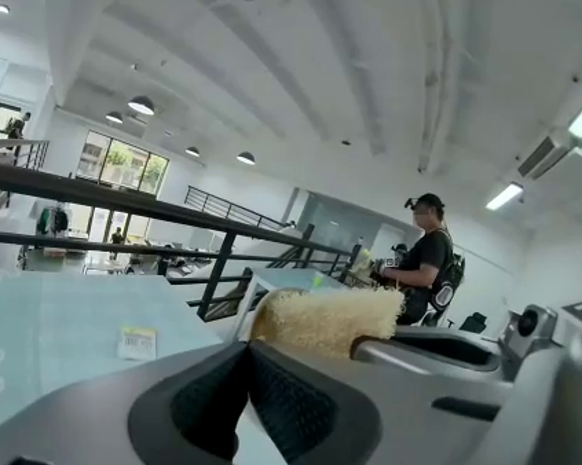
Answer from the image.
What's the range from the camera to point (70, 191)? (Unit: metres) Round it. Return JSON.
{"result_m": 0.4}
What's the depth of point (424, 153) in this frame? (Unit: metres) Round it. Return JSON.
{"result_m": 3.9}
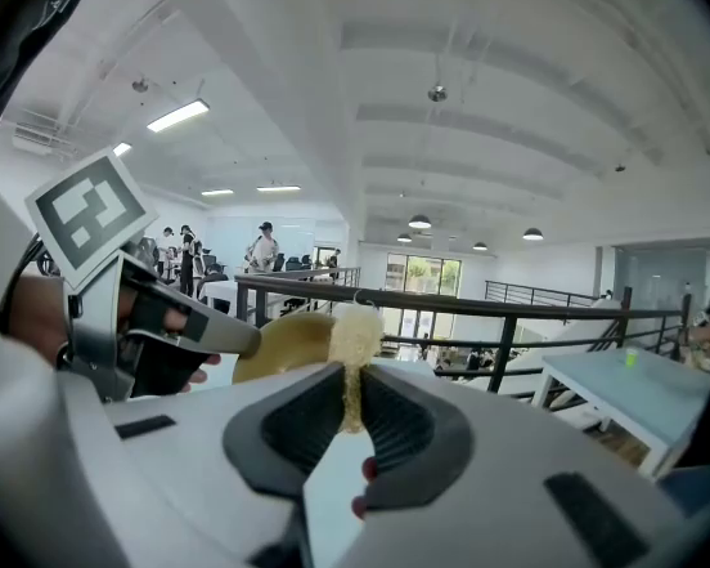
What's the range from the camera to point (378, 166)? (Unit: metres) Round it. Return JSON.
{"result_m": 4.1}
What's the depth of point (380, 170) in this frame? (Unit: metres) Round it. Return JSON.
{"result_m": 4.3}
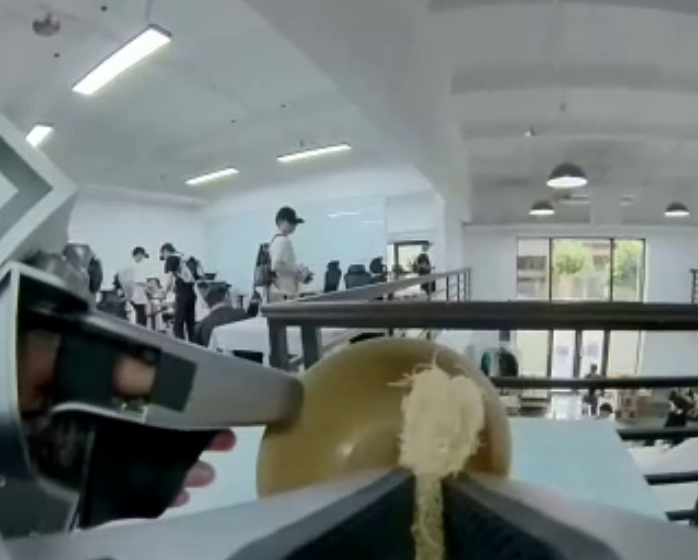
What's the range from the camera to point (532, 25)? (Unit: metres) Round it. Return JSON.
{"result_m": 2.7}
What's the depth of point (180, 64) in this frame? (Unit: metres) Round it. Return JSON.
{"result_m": 3.5}
